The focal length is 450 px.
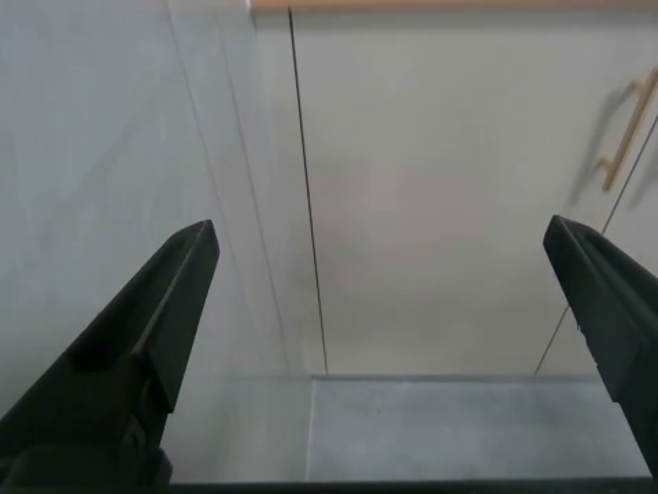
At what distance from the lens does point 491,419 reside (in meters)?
0.869

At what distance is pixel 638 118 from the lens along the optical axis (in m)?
0.441

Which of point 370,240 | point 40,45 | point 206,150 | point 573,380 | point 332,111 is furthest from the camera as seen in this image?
point 573,380

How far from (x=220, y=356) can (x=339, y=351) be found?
1.484 feet

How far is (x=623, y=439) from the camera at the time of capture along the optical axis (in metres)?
0.817

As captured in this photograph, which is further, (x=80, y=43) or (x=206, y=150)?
(x=206, y=150)

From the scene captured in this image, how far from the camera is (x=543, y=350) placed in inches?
30.54

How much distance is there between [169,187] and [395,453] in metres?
0.749

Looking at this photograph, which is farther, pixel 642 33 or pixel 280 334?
pixel 280 334

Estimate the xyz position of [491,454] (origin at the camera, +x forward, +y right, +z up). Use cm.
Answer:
(82.2, 30.9, -39.4)

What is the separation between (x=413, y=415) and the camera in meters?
0.884

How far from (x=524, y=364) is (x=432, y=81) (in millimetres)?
596

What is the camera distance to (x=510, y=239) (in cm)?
58.9

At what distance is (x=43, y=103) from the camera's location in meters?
0.165

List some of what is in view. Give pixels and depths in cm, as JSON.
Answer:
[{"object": "cabinet doors", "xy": [464, 206], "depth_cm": 55.0}]

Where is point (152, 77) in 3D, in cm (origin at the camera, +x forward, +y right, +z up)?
(23.6, -9.1, 8.8)

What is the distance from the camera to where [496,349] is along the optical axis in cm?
77.7

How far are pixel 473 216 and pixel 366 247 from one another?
5.72 inches
